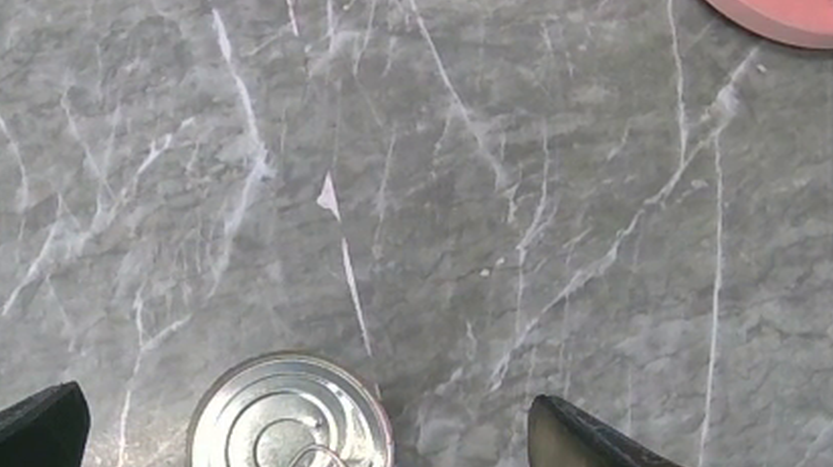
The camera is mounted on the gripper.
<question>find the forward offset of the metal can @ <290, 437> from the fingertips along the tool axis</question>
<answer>6.6 centimeters</answer>
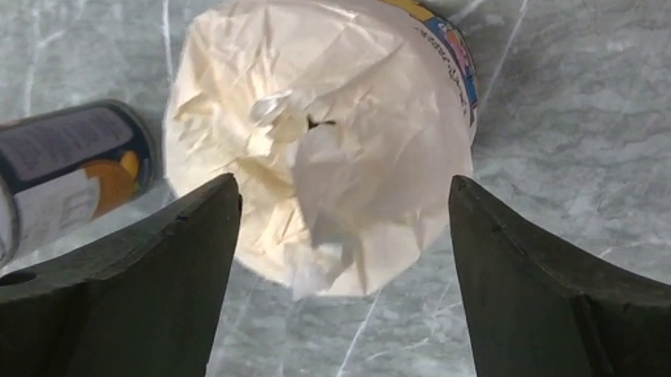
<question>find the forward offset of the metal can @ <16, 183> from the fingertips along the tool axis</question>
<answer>5.7 centimeters</answer>
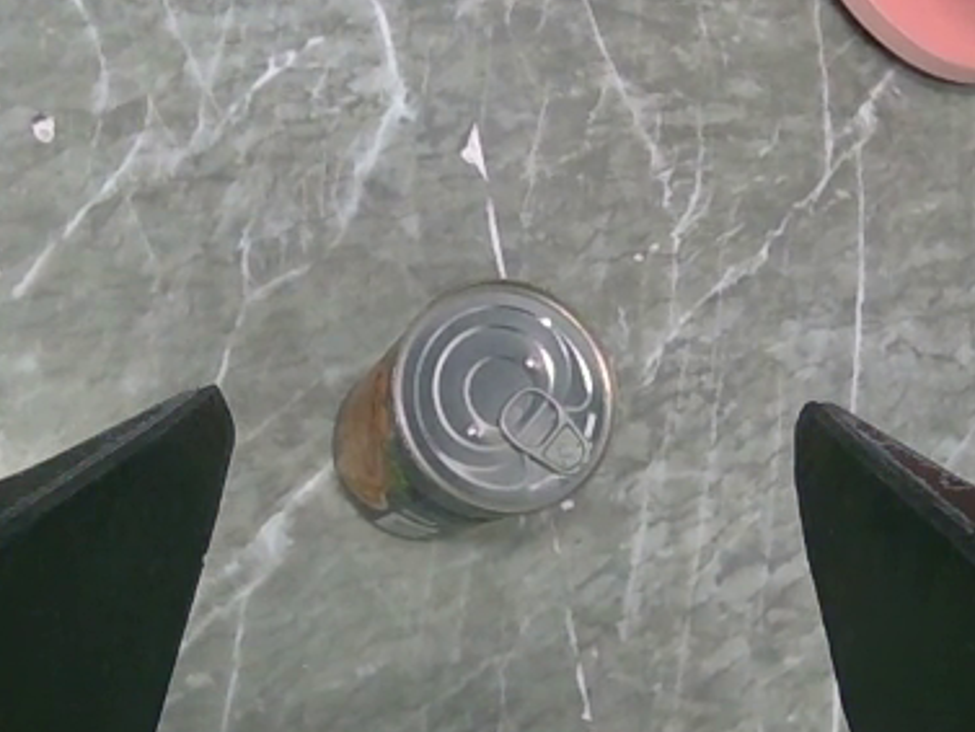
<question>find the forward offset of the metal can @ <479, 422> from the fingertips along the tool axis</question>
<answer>8.8 centimeters</answer>
